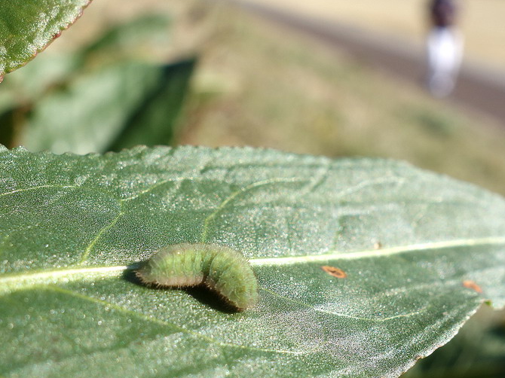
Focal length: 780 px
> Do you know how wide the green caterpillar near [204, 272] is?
I'd estimate 0.2 inches.
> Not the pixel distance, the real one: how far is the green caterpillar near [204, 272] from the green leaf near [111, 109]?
It's about 3.1 inches.
